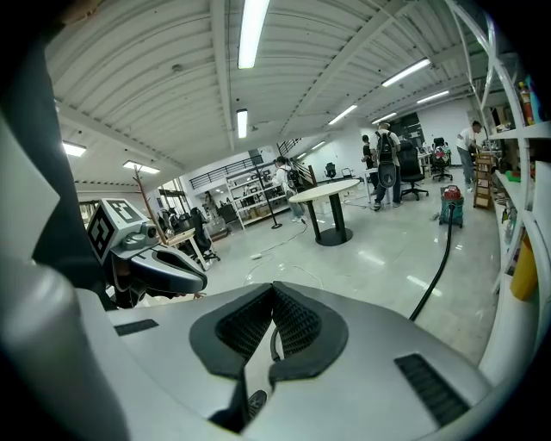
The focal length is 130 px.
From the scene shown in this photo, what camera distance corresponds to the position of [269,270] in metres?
1.67

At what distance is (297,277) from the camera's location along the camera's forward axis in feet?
4.42

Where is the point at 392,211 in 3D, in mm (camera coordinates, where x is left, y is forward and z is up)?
(-2151, 1837, 124)

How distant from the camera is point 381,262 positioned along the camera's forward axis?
1037 mm

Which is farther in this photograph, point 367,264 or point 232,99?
point 232,99

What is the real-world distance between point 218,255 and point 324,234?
2.28 metres

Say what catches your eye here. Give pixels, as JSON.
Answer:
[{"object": "hose", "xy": [436, 276]}]

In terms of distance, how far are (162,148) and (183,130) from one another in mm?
820

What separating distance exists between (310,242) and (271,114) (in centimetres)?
347.6

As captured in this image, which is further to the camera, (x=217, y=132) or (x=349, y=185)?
(x=217, y=132)

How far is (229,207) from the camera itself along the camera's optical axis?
423.2 cm

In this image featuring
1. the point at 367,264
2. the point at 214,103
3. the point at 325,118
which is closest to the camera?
the point at 367,264

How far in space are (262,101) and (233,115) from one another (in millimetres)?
744

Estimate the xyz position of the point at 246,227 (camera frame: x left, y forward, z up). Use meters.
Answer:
(0.839, 4.331, -0.317)

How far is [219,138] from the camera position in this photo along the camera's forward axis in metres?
3.36

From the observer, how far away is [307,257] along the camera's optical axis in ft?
5.41

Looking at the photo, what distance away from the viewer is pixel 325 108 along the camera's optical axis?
3216mm

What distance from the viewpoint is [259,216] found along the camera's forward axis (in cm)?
446.4
